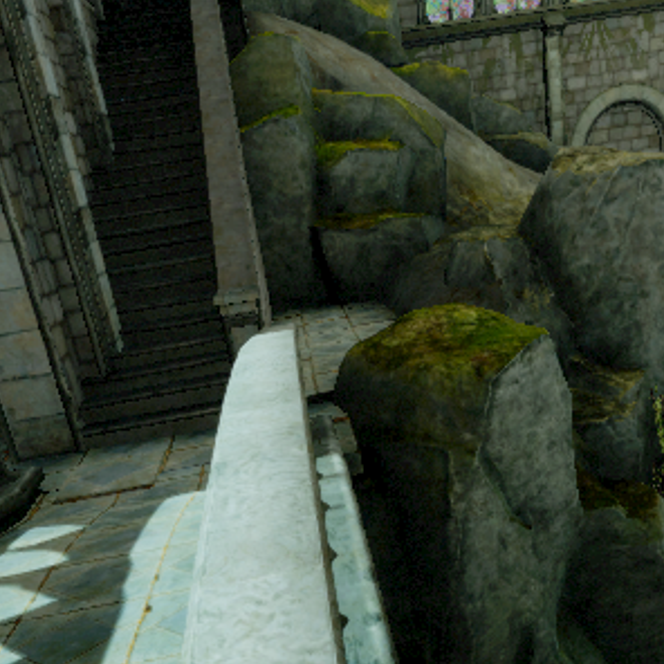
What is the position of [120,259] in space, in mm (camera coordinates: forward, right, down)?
(10755, -3061, -978)

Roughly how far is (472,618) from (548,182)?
259 inches

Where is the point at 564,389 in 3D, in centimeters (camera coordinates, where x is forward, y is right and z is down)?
(818, 270, 70)

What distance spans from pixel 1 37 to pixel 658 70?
22118mm

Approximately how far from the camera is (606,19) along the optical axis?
2392 cm

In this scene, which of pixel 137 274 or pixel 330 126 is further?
pixel 330 126

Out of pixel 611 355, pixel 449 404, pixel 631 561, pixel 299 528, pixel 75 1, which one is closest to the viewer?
pixel 299 528

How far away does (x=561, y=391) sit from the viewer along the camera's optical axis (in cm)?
814

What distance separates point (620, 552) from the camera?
8342mm

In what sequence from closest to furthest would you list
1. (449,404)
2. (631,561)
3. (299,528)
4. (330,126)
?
(299,528) < (449,404) < (631,561) < (330,126)

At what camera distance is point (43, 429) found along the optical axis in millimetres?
8650

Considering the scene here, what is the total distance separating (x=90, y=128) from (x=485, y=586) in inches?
362

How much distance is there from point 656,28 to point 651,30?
0.15 m

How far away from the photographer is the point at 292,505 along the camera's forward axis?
2.16 m

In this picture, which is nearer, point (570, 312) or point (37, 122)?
point (37, 122)

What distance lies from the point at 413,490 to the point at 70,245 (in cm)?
509

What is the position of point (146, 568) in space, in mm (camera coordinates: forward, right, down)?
(4997, -1312, 1709)

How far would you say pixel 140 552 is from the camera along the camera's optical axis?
5281 millimetres

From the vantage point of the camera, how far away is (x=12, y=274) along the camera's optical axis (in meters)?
8.25

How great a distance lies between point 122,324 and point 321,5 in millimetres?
13498

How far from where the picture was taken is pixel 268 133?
46.5 ft

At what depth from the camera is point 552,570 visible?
26.0ft

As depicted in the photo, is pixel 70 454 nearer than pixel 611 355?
Yes
